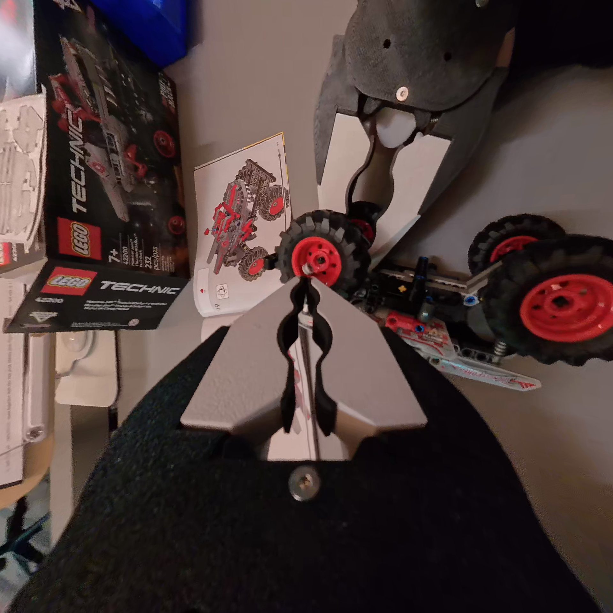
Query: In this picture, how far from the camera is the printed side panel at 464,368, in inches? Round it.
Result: 7 inches.
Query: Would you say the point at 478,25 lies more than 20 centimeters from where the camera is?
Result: No.
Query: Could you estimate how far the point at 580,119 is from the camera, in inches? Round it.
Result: 7 inches.
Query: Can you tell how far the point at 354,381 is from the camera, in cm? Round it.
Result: 8 centimeters.
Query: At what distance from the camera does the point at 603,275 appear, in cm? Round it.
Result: 10 centimeters.
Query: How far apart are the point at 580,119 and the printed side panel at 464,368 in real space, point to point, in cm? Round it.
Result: 20 centimeters.
